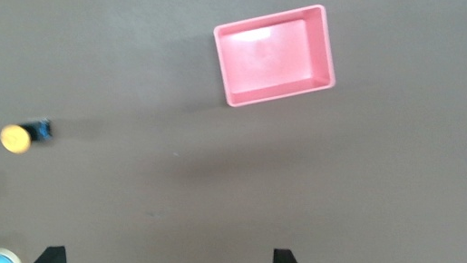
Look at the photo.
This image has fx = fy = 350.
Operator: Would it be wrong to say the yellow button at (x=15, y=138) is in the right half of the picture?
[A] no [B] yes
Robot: B
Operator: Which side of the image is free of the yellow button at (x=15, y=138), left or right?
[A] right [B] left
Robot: A
